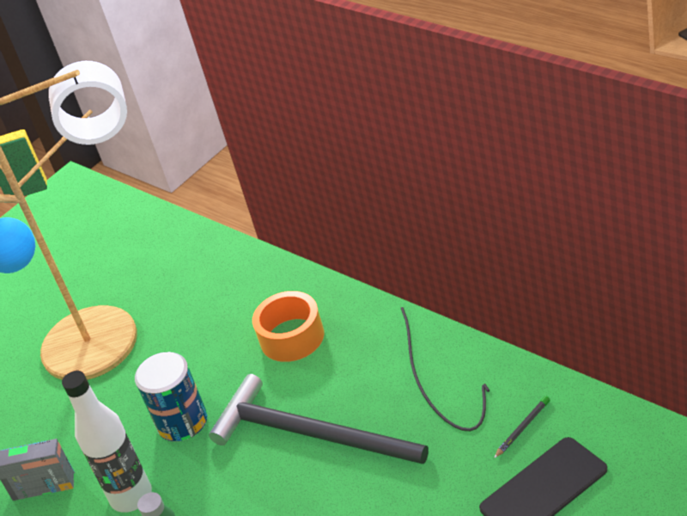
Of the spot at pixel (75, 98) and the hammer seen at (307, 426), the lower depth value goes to the hammer seen at (307, 426).
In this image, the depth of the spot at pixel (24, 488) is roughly 1.82 metres.
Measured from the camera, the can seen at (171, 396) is 1.79 metres away.
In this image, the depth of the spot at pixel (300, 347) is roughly 1.91 metres.
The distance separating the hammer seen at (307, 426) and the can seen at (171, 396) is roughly 0.19 metres.
